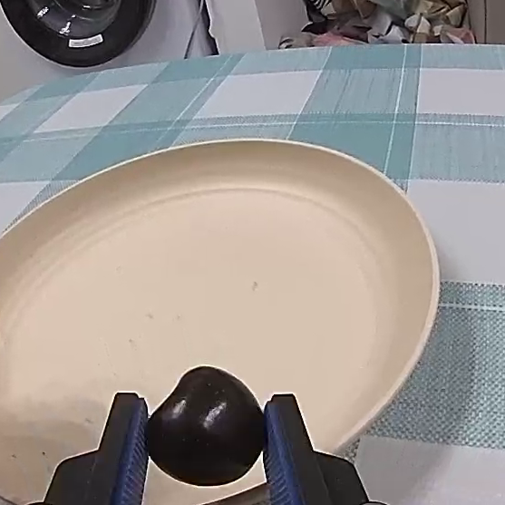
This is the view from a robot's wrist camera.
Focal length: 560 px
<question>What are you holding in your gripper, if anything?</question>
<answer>I'm holding a dark, shiny, round object that looks like a cherry or plum.</answer>
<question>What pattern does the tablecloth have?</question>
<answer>A checked pattern</answer>
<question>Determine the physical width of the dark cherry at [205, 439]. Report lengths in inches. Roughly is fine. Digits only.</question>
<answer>1</answer>
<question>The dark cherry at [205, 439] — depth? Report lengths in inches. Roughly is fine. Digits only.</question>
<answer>4</answer>
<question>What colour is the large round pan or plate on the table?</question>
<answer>Cream or beige</answer>
